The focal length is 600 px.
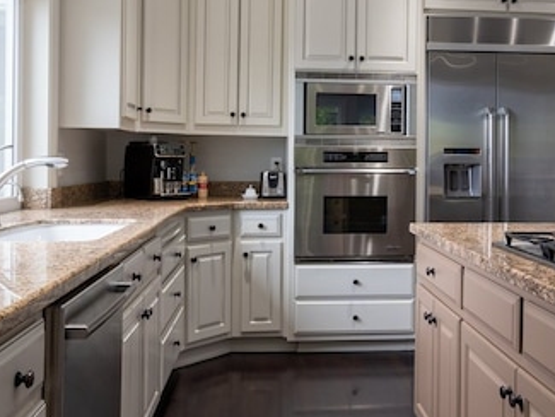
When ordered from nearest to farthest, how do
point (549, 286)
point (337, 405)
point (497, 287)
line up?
1. point (549, 286)
2. point (497, 287)
3. point (337, 405)

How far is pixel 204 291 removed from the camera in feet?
11.4

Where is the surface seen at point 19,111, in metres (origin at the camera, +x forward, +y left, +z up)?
(3.06, 1.23, 0.47)

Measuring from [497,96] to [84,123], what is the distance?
2.35 metres

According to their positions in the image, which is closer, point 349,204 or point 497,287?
point 497,287

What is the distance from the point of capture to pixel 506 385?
1.45 m

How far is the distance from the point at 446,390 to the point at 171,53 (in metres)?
2.60

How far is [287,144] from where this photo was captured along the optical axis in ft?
12.6

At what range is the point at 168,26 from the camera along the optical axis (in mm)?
3658

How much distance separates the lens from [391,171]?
350cm

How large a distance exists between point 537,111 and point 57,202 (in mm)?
2752

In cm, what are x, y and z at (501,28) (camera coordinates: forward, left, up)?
(346, -136, 110)

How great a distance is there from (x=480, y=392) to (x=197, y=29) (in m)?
2.86

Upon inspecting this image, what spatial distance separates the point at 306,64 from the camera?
3.52 m

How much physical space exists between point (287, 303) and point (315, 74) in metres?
1.37

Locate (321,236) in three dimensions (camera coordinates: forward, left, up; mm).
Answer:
(3554, -272, -165)

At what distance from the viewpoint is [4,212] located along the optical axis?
2.86m

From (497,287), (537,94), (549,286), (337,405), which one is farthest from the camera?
(537,94)

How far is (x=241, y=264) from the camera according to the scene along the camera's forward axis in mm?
3602

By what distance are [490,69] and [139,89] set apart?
2097 millimetres

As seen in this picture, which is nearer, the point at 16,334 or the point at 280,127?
the point at 16,334

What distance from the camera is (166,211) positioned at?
297cm
